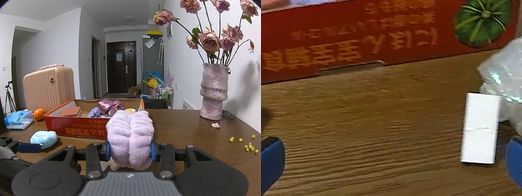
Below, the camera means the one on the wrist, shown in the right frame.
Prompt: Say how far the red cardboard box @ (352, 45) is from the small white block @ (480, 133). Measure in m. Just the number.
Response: 0.14

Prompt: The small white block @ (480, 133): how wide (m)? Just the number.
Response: 0.02

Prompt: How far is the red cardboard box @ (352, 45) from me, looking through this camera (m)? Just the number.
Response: 0.29

